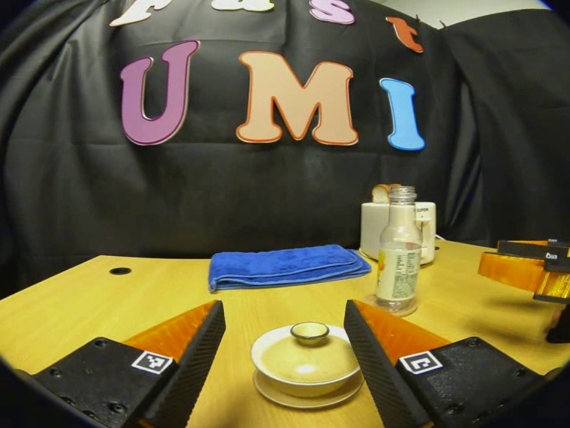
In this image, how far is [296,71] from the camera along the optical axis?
1.926 ft

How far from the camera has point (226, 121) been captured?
1.881ft

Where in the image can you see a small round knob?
(308, 332)

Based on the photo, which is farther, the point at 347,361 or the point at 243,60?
the point at 243,60

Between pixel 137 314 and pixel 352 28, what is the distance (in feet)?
3.60

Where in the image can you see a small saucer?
(309, 402)

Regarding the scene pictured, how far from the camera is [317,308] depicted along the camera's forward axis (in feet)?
1.15

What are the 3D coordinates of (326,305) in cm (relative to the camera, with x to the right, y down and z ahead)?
(6.7, 17.0, 36.1)

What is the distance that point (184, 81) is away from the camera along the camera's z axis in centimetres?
45.8

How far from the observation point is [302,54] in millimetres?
585

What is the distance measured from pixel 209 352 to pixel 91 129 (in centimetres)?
73.7

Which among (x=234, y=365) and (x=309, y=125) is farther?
(x=309, y=125)

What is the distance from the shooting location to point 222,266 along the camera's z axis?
503mm

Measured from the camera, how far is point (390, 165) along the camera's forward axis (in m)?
0.68

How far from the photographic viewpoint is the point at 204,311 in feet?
0.42

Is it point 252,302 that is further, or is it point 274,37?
point 274,37

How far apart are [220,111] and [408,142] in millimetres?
581

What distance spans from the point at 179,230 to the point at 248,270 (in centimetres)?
25.3

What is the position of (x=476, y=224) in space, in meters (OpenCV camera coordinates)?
(0.631, 0.052, 0.601)
